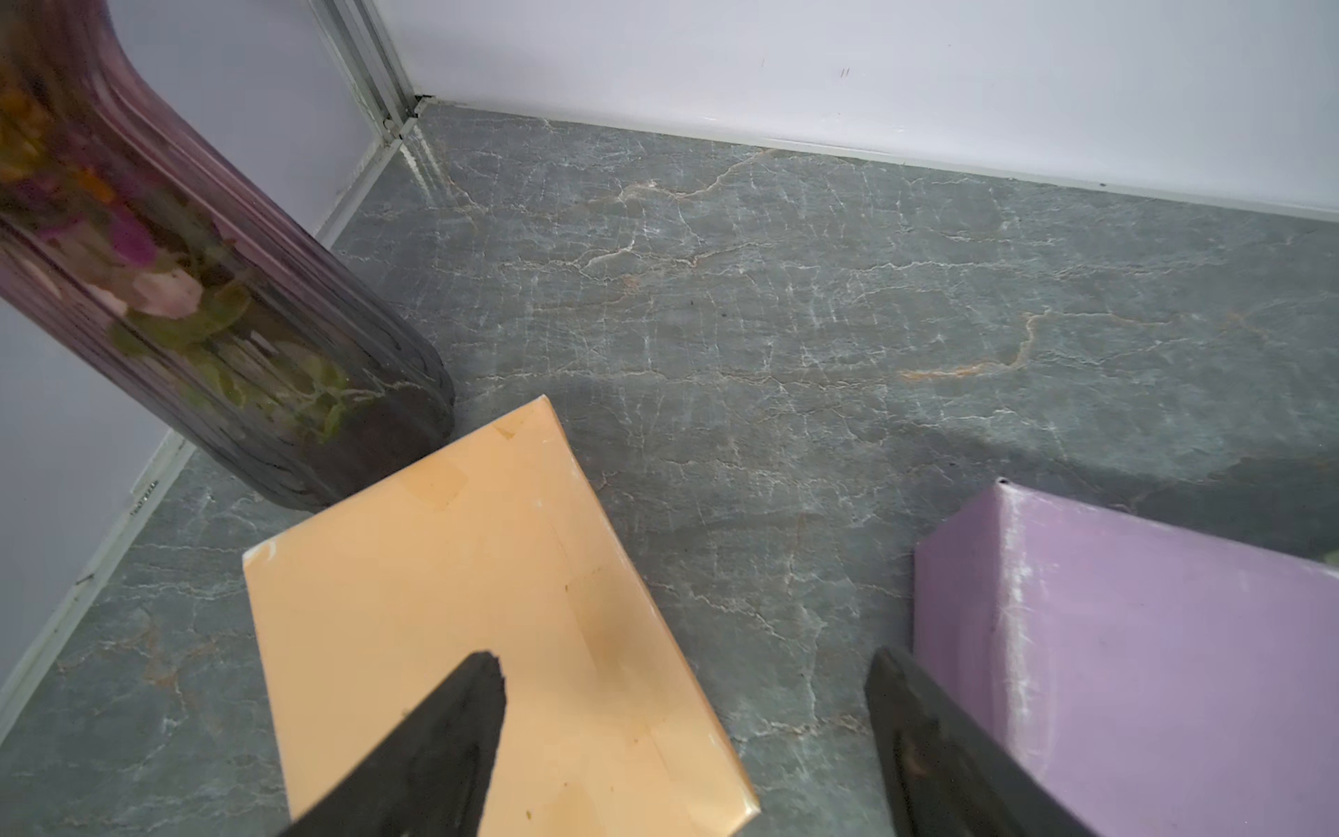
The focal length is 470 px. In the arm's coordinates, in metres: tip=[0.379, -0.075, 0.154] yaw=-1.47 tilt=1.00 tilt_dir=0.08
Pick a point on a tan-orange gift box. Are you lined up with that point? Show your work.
Tan-orange gift box: pixel (471, 556)
Spot straight below the gripper: (668, 689)
Error right in the image ≈ -0.077 m
Error up in the image ≈ 0.043 m
Image right, in the arm's axes = (cos(yaw), sin(yaw)) = (cos(-1.47), sin(-1.47)) = (0.101, -0.995)
Image up, in the arm's axes = (-sin(yaw), cos(yaw)) = (0.995, 0.101)
Move = error right × image right + error up × image up = -0.077 × (0.101, -0.995) + 0.043 × (0.995, 0.101) = (0.035, 0.081) m
Target = tip + move = (0.379, -0.075) + (0.035, 0.081) = (0.414, 0.006) m
Length of the move = √(0.035² + 0.081²) = 0.088 m
Lined up (within 0.02 m)? 0.088 ≥ 0.02, so no
